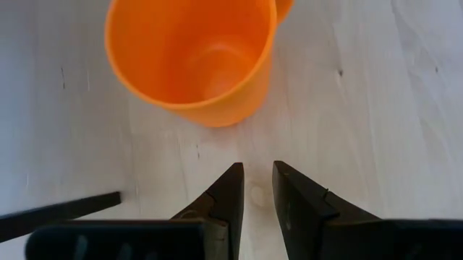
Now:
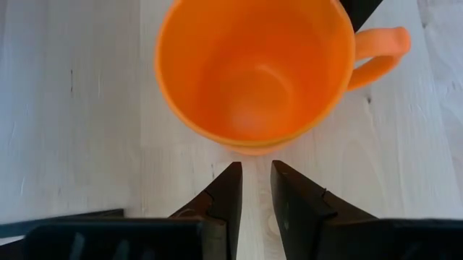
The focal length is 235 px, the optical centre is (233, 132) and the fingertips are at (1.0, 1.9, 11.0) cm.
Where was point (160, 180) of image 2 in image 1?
[150, 164]
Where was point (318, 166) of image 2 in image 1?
[293, 135]
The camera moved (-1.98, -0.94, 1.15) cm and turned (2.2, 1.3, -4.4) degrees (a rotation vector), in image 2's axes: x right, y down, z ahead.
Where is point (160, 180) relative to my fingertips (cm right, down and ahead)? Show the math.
Same point in image 1: (150, 164)
Lens distortion: small
With the camera's turn undone = (150, 164) rotated by (-2.2, -1.3, 4.4) degrees = (141, 167)
Shift in x = 141 - 160 = -19 px
Pixels from centre = 141 - 233 = -92 px
Depth = (focal length * move right - pixels from centre * move ahead) / shift = (235 * (-1.98) - (-92) * 1.15) / (-19) = (-465.3 - (-105.8)) / (-19) = -359.5 / (-19) = 18.9 cm
Right of the camera = (x - centre x) * depth / focal length = (160 - 233) * 18.9 / 235 = -5.9 cm
Down from the camera = (y - centre y) * depth / focal length = (180 - 132) * 18.9 / 235 = 3.9 cm
Offset = (right, down, depth) - fingertips = (-5.9, 3.9, 18.9) - (1.0, 1.9, 11.0) = (-6.9, 2.0, 7.9) cm
Would the fingertips close on that exact spot? no
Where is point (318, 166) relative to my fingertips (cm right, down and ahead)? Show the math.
Same point in image 1: (293, 135)
Lens distortion: small
With the camera's turn undone = (293, 135) rotated by (-2.2, -1.3, 4.4) degrees = (287, 148)
Shift in x = 287 - 318 = -31 px
Pixels from centre = 287 - 233 = 54 px
Depth = (focal length * move right - pixels from centre * move ahead) / shift = (235 * (-1.98) - 54 * 1.15) / (-31) = (-465.3 - 62.1) / (-31) = -527.4 / (-31) = 17.0 cm
Right of the camera = (x - centre x) * depth / focal length = (318 - 233) * 17.0 / 235 = 6.1 cm
Down from the camera = (y - centre y) * depth / focal length = (166 - 132) * 17.0 / 235 = 2.5 cm
Offset = (right, down, depth) - fingertips = (6.1, 2.5, 17.0) - (1.0, 1.9, 11.0) = (5.1, 0.6, 6.0) cm
Would the fingertips close on that exact spot? no
